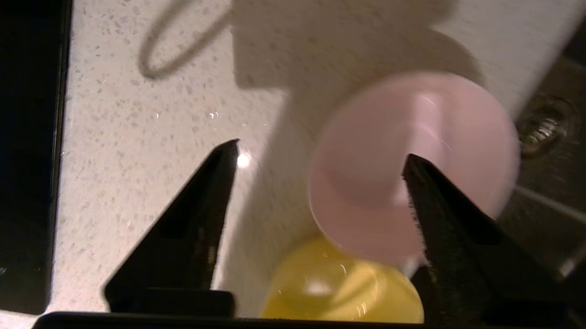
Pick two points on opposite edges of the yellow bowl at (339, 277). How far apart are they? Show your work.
Actual span ≈ 11.6 cm
Edges: (273, 276), (409, 280)
Span in the image = √((409 - 273)² + (280 - 276)²) = 136 px
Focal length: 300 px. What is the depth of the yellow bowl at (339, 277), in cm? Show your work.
Depth = focal length · actual span / span in the image = 300 · 11.6 / 136 = 25.6 cm
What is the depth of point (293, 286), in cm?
24.5
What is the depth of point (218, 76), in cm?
18.9
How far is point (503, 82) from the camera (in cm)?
20.8
